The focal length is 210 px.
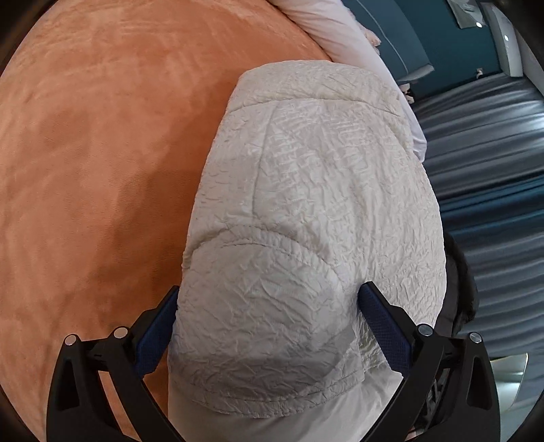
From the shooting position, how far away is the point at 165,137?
14.8 centimetres

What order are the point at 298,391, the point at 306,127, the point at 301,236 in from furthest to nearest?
the point at 306,127
the point at 301,236
the point at 298,391

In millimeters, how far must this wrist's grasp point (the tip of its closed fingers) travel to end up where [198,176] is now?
105

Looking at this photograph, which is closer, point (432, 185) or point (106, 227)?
point (106, 227)

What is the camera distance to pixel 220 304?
0.08 m

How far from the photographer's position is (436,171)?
1262 mm

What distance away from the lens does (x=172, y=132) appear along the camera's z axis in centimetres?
15.3

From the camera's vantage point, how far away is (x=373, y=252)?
0.12 metres

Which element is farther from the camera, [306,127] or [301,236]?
[306,127]

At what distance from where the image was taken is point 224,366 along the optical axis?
70 millimetres

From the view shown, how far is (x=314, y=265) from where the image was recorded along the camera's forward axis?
0.09 m

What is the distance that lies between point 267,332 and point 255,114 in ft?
0.42

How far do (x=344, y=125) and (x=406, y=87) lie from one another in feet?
7.07

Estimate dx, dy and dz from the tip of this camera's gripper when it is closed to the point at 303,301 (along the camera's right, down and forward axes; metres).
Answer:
(0.013, -0.007, -0.049)

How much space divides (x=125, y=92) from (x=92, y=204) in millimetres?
107

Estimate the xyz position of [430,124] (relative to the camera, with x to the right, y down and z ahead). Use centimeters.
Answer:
(148.4, -99.6, 137.8)

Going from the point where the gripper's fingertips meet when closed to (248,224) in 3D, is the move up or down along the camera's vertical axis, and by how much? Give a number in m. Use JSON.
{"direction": "up", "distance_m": 0.038}

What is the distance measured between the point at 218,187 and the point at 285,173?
0.117ft

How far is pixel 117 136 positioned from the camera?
0.386ft

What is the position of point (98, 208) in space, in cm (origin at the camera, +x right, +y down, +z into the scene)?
(-11.7, -1.5, 10.6)

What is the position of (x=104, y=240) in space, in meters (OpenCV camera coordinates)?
(-0.110, 0.006, 0.107)

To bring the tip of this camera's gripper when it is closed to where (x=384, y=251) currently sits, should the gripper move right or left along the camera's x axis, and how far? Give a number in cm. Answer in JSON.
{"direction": "right", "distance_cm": 7.0}

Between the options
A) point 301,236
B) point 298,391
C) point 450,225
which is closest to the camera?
point 298,391

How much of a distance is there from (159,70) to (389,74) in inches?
33.84

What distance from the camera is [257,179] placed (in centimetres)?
10.3

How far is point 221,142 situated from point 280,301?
0.10 metres

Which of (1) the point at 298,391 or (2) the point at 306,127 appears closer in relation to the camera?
(1) the point at 298,391
